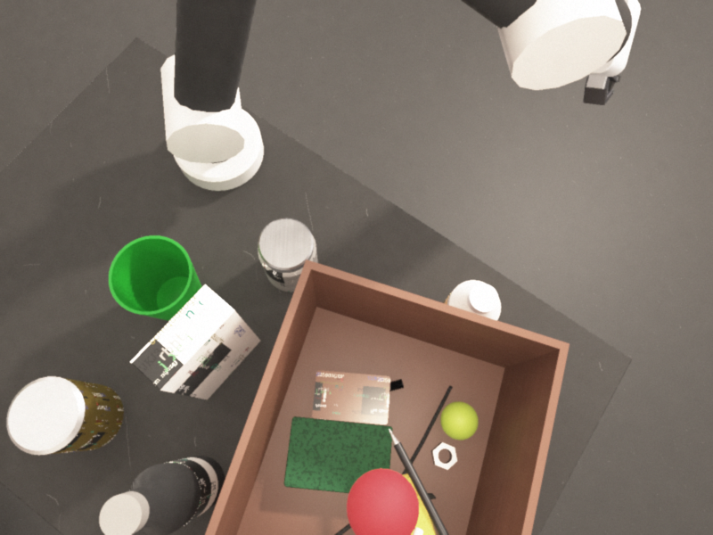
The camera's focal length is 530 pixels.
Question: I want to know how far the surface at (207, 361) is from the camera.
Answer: about 20.5 in

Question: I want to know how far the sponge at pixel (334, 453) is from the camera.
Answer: about 23.3 in

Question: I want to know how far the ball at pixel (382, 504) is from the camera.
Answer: about 18.1 in

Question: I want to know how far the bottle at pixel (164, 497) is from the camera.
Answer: about 17.2 in

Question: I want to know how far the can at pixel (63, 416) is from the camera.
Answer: about 20.3 in

